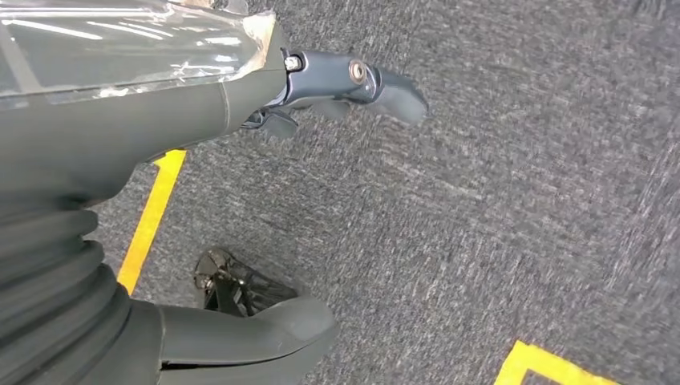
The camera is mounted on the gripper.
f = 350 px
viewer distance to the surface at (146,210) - 73.7 centimetres
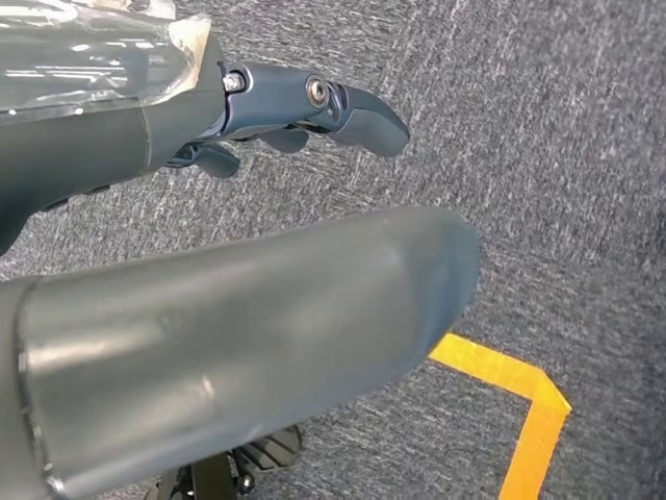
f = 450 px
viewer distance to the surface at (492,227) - 68.0 centimetres
